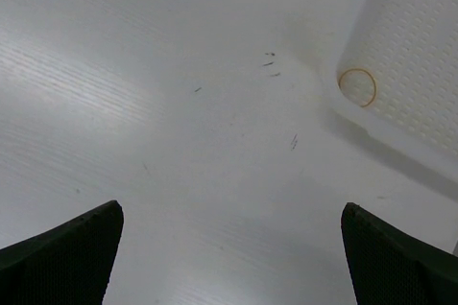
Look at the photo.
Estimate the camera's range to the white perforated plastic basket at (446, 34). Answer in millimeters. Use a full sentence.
The scene depth at the white perforated plastic basket at (446, 34) is 426 mm.
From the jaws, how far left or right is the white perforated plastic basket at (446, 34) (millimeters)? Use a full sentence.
The side-to-side move that centers the gripper on the white perforated plastic basket at (446, 34) is 233 mm to the right.
